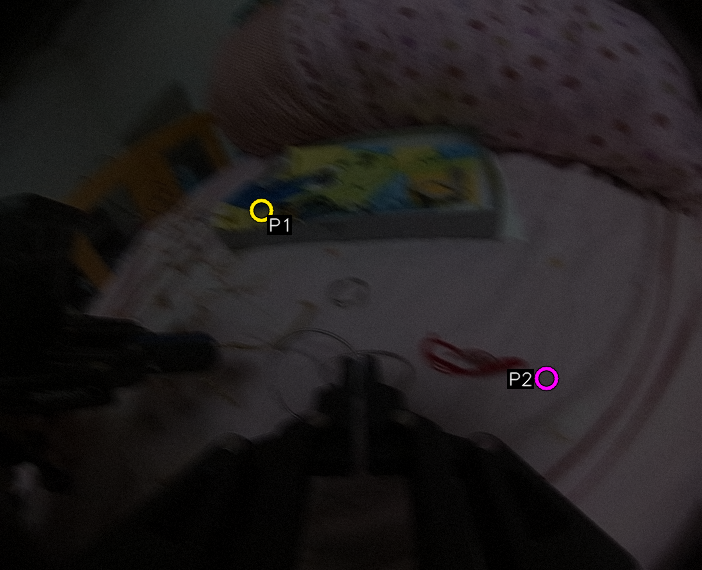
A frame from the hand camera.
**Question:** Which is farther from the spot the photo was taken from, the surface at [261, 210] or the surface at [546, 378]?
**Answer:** the surface at [261, 210]

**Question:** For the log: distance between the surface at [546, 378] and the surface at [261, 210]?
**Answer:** roughly 0.411 m

